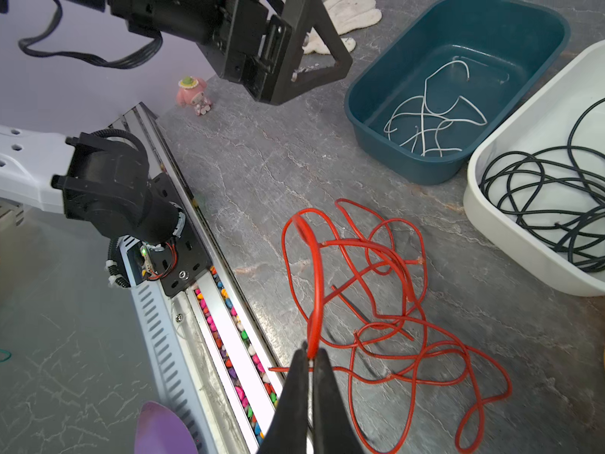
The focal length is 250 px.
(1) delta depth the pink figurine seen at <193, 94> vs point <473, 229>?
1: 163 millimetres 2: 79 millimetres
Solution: 1
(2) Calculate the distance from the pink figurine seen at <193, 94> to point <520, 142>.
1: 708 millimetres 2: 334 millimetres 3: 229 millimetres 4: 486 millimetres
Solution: 4
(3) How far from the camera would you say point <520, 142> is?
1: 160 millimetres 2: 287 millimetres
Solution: 2
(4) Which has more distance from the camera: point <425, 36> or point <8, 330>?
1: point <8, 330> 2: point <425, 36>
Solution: 1
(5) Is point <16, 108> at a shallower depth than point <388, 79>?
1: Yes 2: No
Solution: 2
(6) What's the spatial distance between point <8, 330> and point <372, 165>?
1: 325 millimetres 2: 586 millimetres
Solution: 2
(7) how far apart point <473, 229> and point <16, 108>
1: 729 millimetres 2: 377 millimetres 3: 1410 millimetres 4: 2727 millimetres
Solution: 1
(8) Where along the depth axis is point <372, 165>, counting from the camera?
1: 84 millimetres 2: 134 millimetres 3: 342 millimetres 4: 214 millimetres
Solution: 3
